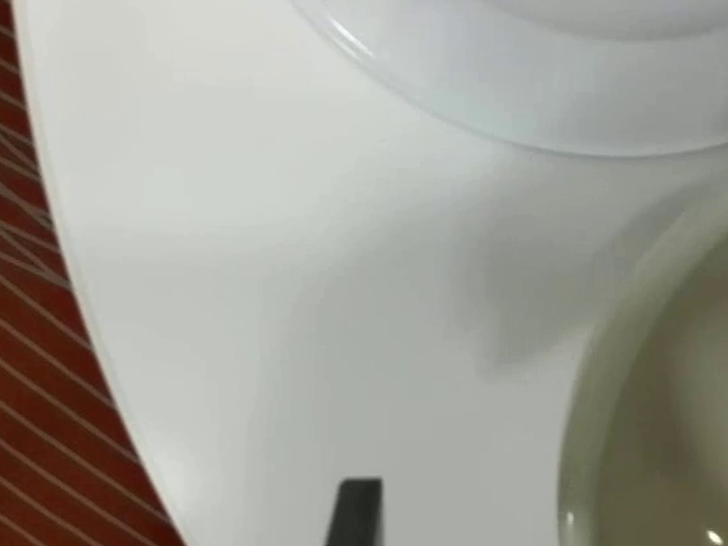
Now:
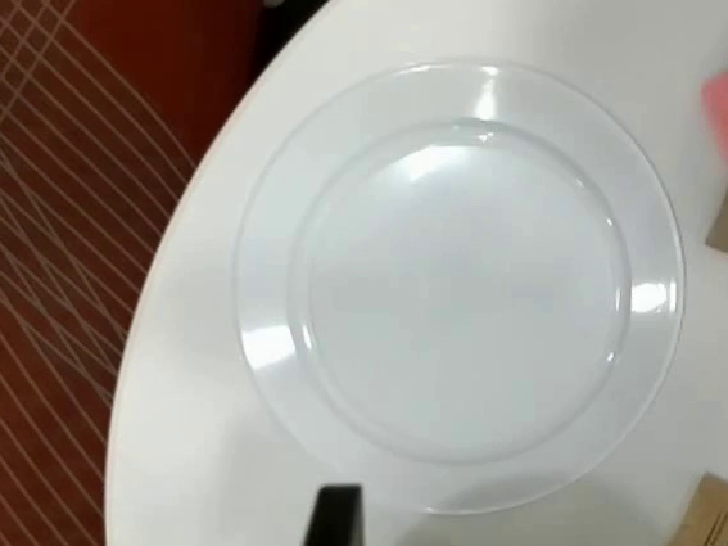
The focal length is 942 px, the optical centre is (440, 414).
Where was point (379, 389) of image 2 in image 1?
out of view
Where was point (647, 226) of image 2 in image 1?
out of view
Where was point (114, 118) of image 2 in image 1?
out of view
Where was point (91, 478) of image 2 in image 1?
[109, 418]
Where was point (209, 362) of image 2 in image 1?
out of view
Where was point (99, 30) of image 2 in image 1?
out of view
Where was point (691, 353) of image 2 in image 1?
out of view
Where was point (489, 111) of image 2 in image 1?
out of view
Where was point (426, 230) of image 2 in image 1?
out of view
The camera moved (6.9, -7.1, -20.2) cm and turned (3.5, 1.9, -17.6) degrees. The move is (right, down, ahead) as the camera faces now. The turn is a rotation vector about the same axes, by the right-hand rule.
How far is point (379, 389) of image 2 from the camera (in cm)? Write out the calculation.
In image 1: out of view, so can't triangulate
Estimated depth ~ 40.6 cm
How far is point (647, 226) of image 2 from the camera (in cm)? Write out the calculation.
In image 1: out of view, so can't triangulate
Estimated depth ~ 39.4 cm
